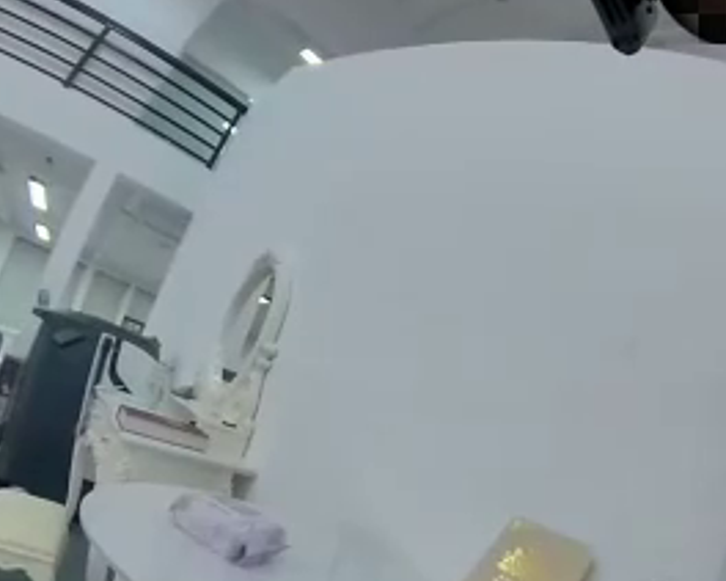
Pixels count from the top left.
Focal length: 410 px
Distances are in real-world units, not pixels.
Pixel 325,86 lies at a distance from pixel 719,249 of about 251.1 cm.
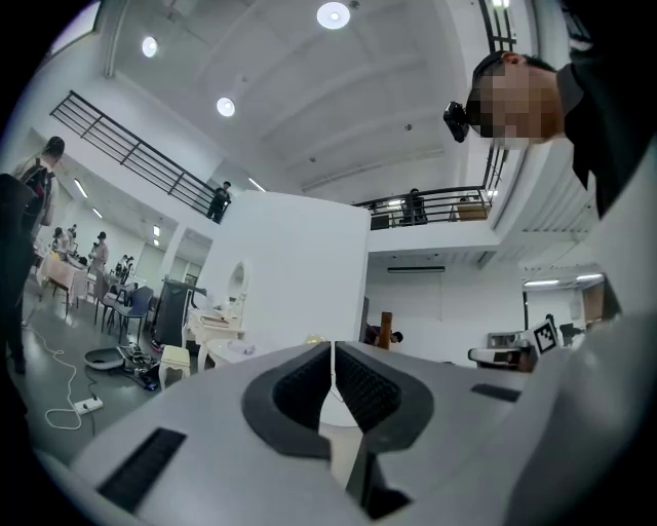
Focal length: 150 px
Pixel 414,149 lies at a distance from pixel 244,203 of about 502.6 cm.
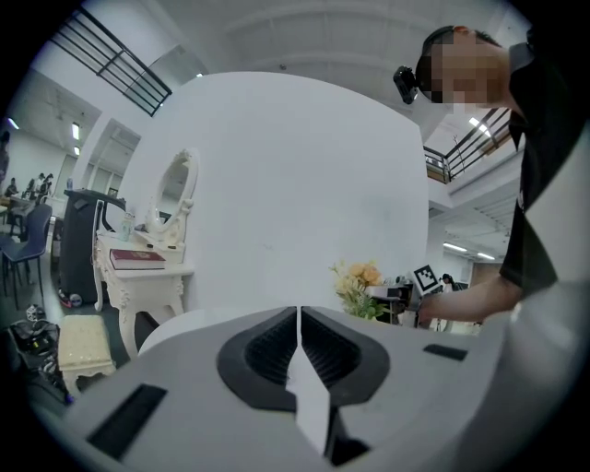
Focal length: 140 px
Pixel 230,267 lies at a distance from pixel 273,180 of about 54.2 cm.
